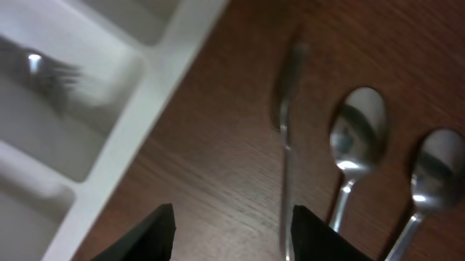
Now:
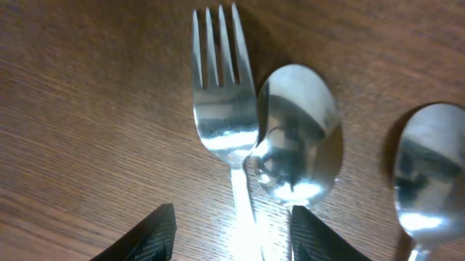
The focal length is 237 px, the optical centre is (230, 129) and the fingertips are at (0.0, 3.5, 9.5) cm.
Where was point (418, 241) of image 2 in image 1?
[418, 209]
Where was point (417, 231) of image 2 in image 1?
[420, 203]
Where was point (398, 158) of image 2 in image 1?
[418, 157]
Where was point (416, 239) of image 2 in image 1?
[418, 208]
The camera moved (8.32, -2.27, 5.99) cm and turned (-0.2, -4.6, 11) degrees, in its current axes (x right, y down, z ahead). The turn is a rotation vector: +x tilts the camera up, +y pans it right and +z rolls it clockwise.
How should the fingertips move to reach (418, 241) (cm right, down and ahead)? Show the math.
In image 1: (418, 209)
Lens distortion: small
Without the rotation = (418, 209) rotated by (0.2, 4.6, -11) degrees = (464, 172)
Shift in y = 172 − 241 = -69 px
Pixels from centre = 172 − 129 = 43 px
Depth = (focal length × move down − pixels from centre × move ahead) ÷ shift = (237 × (-2.27) − 43 × 5.99) ÷ (-69) = (-537.99 − 257.57) ÷ (-69) = -795.56 ÷ (-69) = 11.5 cm
Right of the camera = (x − centre x) × depth ÷ focal length = (418 − 230) × 11.5 ÷ 237 = 9.1 cm
Down from the camera = (y − centre y) × depth ÷ focal length = (241 − 129) × 11.5 ÷ 237 = 5.4 cm
From the fingertips = (right, down, depth) − fingertips = (9.1, 5.4, 11.5) − (0.0, 3.5, 9.5) = (9.1, 1.9, 2.0) cm
Would closing now pinch that exact spot? no
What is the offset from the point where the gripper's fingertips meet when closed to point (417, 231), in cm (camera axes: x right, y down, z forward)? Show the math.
In image 1: (420, 203)
Lens distortion: small
Without the rotation = (420, 203) rotated by (0.2, 4.6, -11) degrees = (465, 165)
Shift in y = 165 − 231 = -66 px
Pixels from centre = 165 − 129 = 36 px
Depth = (focal length × move down − pixels from centre × move ahead) ÷ shift = (237 × (-2.27) − 36 × 5.99) ÷ (-66) = (-537.99 − 215.64) ÷ (-66) = -753.63 ÷ (-66) = 11.4 cm
Right of the camera = (x − centre x) × depth ÷ focal length = (417 − 230) × 11.4 ÷ 237 = 9.0 cm
Down from the camera = (y − centre y) × depth ÷ focal length = (231 − 129) × 11.4 ÷ 237 = 4.9 cm
From the fingertips = (right, down, depth) − fingertips = (9.0, 4.9, 11.4) − (0.0, 3.5, 9.5) = (9.0, 1.4, 1.9) cm
Would closing now pinch that exact spot? no
